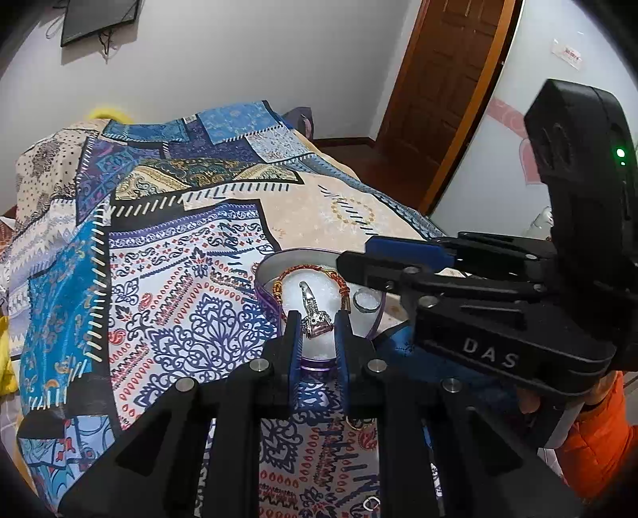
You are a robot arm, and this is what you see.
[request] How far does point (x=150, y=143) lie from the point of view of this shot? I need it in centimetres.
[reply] Approximately 45.7 cm
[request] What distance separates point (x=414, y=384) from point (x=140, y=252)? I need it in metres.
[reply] Approximately 0.231 m
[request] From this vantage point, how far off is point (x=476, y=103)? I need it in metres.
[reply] Approximately 0.745 m
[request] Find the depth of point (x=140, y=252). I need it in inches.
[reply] Approximately 7.2 in
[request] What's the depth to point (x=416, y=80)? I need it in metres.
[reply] Approximately 1.445 m
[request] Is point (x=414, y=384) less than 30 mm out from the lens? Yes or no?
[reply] No
